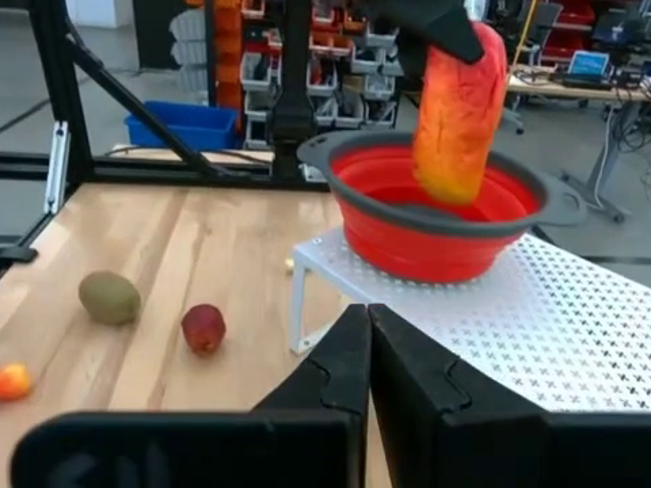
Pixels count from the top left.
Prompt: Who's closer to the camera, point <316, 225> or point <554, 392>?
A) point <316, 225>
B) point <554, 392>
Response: B

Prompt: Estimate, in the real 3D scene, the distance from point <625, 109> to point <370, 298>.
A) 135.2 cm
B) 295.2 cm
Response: B

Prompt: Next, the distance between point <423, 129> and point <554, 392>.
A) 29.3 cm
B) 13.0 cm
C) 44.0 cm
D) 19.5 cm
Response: D

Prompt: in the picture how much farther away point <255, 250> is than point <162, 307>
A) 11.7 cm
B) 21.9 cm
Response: A

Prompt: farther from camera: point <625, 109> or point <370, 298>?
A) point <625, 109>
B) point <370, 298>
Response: A

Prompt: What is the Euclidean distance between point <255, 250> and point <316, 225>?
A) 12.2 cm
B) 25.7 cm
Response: A

